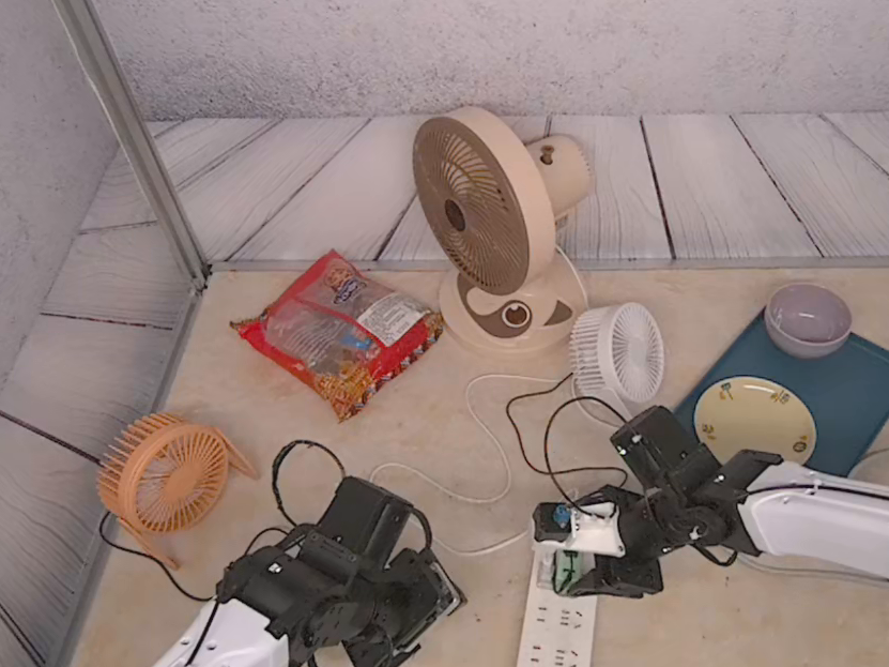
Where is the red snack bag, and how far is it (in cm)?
(343, 330), 107.7 cm
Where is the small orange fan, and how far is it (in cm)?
(161, 471), 89.0 cm
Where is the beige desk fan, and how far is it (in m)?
(491, 203), 0.933 m
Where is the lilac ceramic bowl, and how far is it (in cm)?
(802, 320), 111.8 cm
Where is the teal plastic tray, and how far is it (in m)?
(855, 390), 1.076 m
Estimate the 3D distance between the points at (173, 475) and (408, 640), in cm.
35.6
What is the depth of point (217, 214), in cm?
120.5
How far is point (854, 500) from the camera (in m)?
0.578
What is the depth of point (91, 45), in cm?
96.2
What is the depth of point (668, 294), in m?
1.207
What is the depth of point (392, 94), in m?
1.062
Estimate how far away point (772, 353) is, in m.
1.098
